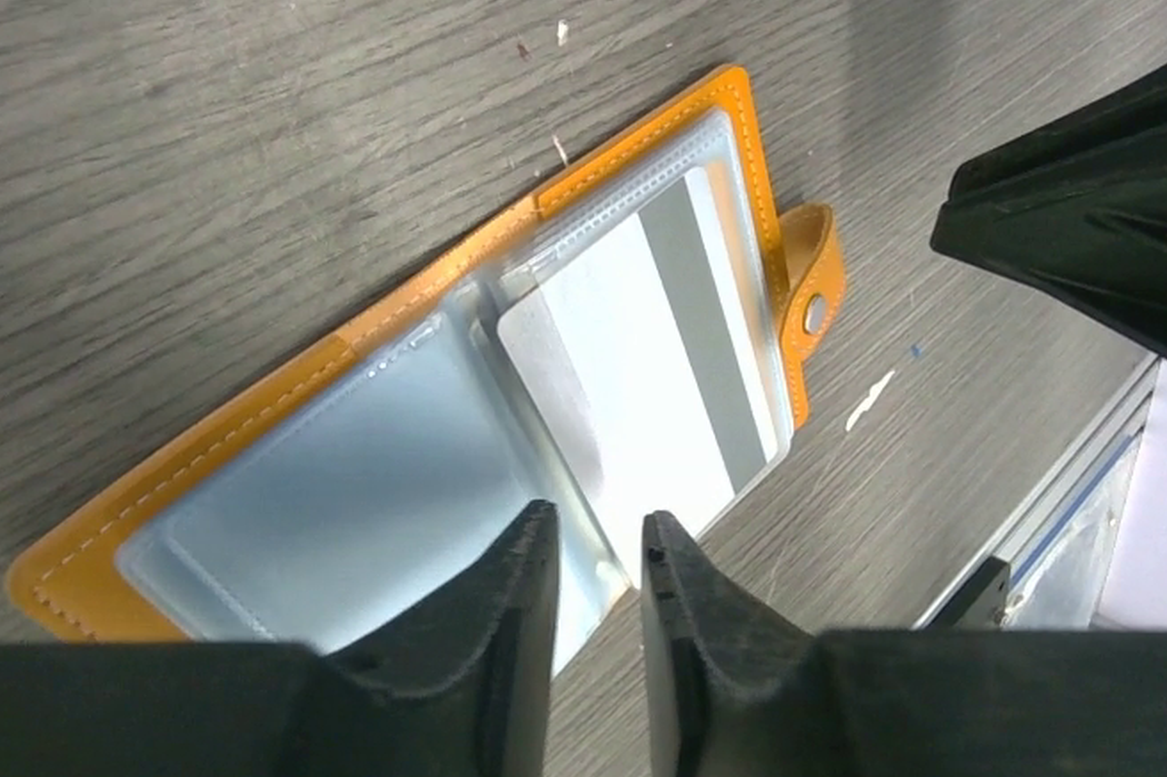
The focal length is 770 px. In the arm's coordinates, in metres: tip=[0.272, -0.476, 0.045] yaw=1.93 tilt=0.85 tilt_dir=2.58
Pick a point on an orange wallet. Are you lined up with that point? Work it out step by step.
Orange wallet: at (72, 592)
Where the gripper would land if lowered straight down: (547, 489)
Error right in the image ≈ -0.082 m
Error up in the image ≈ 0.009 m (as if seen from straight overhead; perspective puts the point's pixel below the landing spot)
Image right, in the arm's axes = (cos(yaw), sin(yaw)) = (cos(1.93), sin(1.93)) = (-0.352, 0.936)
Image up, in the arm's axes = (-sin(yaw), cos(yaw)) = (-0.936, -0.352)
Move = error right · image right + error up · image up = -0.082 · (-0.352, 0.936) + 0.009 · (-0.936, -0.352) = (0.020, -0.080) m
Goal = tip + move = (0.272, -0.476) + (0.020, -0.080) = (0.292, -0.556) m
Distance to move = √(0.020² + (-0.080)²) = 0.082 m
Lined up (within 0.02 m)? 0.082 ≥ 0.02, so no
